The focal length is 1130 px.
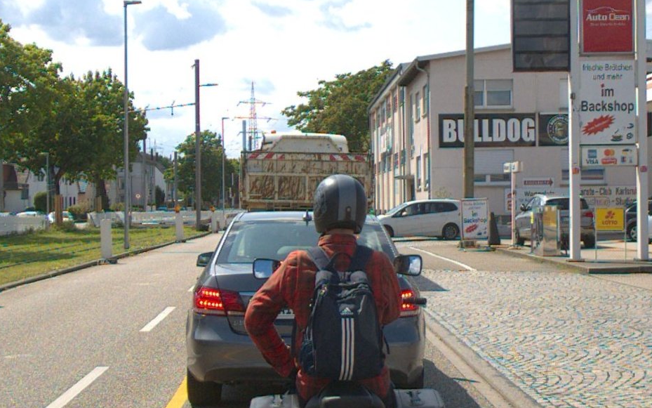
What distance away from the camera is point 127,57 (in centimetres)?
4164

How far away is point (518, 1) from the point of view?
84.1ft

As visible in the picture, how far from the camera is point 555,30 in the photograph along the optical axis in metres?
25.6

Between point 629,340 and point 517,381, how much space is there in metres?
2.73

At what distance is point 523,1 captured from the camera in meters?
25.6

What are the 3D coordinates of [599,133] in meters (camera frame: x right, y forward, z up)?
(6.22, 25.74, 1.52)

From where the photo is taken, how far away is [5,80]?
55.8m

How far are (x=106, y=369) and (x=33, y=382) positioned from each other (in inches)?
33.7

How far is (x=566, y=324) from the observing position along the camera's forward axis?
13950mm

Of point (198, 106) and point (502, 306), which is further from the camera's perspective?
point (198, 106)

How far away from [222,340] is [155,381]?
94.3 inches

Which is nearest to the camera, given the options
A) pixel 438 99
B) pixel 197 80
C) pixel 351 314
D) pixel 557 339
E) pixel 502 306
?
pixel 351 314

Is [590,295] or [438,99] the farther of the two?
[438,99]

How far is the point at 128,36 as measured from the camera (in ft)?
137

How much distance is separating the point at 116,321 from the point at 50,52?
158 ft

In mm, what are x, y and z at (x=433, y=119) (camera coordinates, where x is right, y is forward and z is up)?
(4705, 49708, 3557)

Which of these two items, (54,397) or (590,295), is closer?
(54,397)

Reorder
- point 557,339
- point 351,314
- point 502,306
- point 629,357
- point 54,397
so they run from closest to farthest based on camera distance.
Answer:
point 351,314 < point 54,397 < point 629,357 < point 557,339 < point 502,306

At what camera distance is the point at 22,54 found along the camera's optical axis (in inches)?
2294

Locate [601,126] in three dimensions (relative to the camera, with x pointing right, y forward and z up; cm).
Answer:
(624, 2571, 168)

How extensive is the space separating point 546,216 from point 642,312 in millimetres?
16909

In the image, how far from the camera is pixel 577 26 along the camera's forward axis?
2565 centimetres

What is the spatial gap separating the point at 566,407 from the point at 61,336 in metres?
7.12
